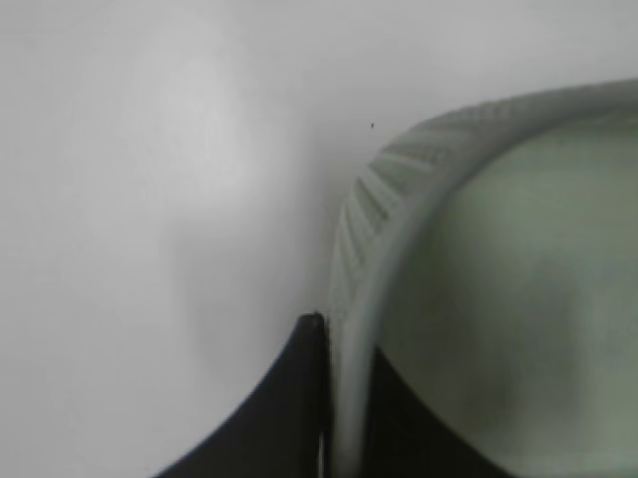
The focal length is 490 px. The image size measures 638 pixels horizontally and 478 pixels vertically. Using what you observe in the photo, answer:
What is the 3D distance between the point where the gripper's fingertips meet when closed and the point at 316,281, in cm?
8.9

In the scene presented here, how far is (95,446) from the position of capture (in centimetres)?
21.7

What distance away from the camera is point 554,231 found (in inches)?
7.01

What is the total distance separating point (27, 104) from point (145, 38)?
0.170ft

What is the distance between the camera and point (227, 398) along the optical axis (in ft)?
0.71

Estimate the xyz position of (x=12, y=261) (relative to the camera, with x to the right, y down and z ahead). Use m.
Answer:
(-0.125, 0.015, 0.200)

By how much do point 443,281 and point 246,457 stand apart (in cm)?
12.5

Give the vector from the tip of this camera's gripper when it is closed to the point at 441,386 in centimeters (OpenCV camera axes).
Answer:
(4.2, 2.7, 6.0)

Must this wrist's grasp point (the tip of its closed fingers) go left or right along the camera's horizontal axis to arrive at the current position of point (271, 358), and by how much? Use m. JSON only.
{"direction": "left", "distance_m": 0.024}

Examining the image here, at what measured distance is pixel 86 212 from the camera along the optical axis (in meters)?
0.20

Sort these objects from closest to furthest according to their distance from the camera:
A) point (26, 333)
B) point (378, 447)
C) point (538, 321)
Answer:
point (378, 447) → point (538, 321) → point (26, 333)

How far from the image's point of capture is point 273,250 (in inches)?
8.09

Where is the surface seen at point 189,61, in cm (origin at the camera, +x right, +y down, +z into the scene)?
(-5.1, -6.3, 19.0)

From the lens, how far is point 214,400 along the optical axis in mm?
217

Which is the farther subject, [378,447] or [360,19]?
[360,19]

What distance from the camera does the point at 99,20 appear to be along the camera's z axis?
0.18 m

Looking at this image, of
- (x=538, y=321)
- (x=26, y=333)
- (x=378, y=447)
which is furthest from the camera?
(x=26, y=333)

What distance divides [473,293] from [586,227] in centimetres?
4.7

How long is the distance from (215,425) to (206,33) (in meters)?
0.17

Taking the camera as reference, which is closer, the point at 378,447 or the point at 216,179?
the point at 378,447

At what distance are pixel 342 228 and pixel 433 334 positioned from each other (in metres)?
0.06

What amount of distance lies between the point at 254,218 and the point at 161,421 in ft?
0.33

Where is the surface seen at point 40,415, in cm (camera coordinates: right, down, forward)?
(-12.2, 8.2, 21.3)

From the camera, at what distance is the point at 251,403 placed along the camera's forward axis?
80mm

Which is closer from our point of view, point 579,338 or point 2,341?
point 579,338

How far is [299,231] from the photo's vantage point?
8.05 inches

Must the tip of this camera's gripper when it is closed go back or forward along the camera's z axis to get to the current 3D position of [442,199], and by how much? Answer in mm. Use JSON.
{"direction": "forward", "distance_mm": 53}
